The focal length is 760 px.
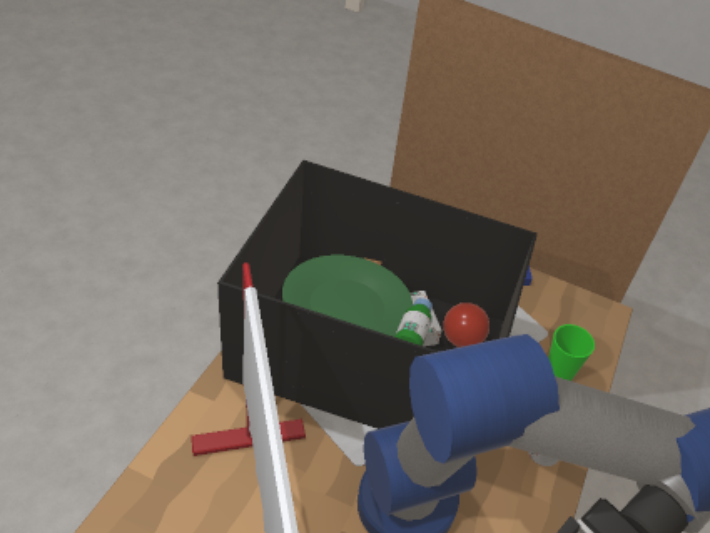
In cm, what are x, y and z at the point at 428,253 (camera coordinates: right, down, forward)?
(12.8, -2.2, 130.1)

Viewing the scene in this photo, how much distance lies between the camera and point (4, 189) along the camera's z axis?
250.8cm

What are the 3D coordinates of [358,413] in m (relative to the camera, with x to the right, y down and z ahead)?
(0.007, 0.225, 1.163)

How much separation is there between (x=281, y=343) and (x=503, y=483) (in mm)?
394

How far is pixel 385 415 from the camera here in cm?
114.3

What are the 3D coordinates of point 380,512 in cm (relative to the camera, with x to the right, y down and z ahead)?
(3.6, 33.9, 104.3)

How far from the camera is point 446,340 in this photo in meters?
1.306

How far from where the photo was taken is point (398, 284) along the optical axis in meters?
1.275

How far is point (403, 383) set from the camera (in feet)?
3.528

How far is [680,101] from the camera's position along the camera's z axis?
1.413m

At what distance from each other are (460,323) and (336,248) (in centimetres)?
27.1

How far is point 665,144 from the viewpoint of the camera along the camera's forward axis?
148.3cm

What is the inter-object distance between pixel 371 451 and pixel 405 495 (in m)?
0.079

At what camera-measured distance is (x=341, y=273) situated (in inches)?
50.64

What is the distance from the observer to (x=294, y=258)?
54.71 inches
